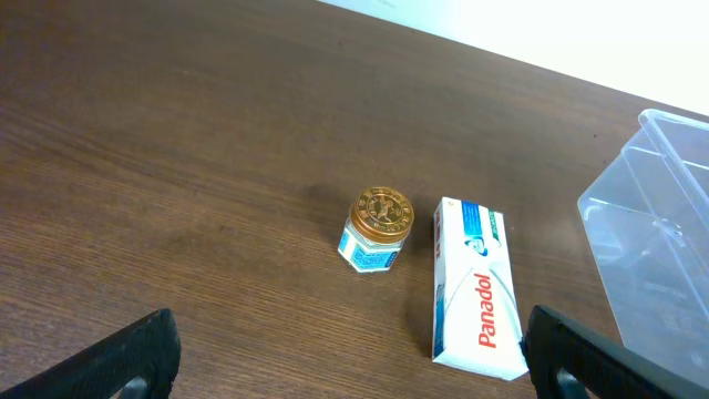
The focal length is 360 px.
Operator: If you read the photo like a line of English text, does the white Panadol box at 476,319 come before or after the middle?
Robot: After.
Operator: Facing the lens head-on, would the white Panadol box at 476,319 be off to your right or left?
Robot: Left.
